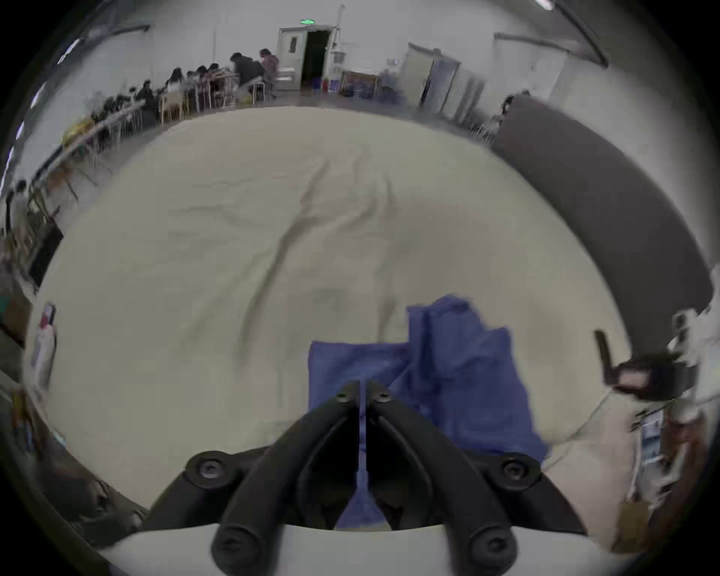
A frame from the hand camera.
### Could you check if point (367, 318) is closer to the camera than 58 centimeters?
yes

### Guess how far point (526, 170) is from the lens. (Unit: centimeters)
Roughly 82 centimeters.

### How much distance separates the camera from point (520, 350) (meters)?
0.25 meters.

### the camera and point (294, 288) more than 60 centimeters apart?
no

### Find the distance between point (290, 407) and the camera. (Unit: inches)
7 inches, roughly.

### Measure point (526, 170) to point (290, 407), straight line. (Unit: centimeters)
approx 140 centimeters

